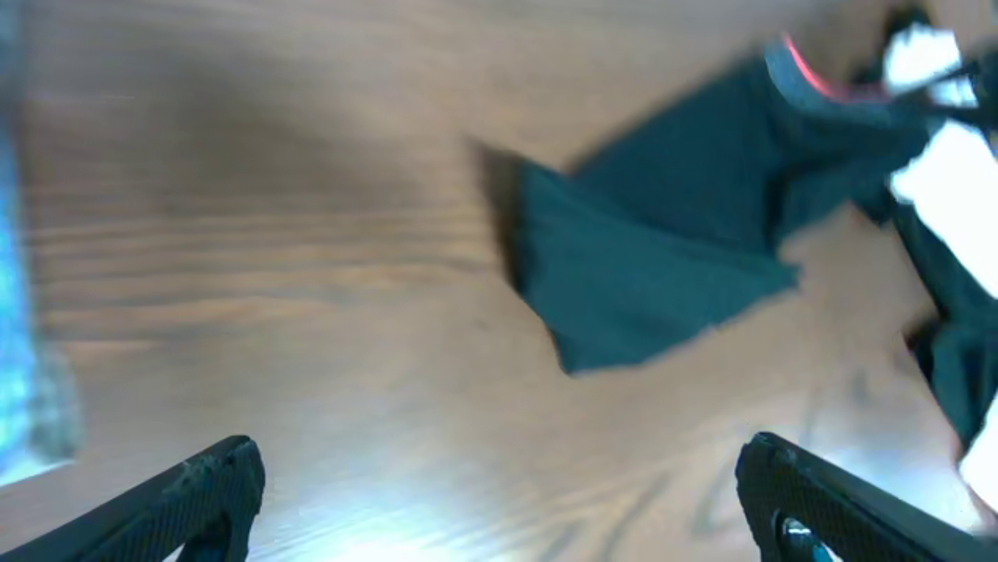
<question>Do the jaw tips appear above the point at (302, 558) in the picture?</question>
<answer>Yes.</answer>
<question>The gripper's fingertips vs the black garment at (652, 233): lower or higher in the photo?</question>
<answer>The gripper's fingertips are lower in the photo.</answer>
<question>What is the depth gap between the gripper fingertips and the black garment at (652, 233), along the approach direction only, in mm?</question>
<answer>315mm along the approach axis.</answer>
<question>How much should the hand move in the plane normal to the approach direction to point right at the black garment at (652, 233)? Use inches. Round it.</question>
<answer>Move the gripper 5in to the right and 3in down.</answer>
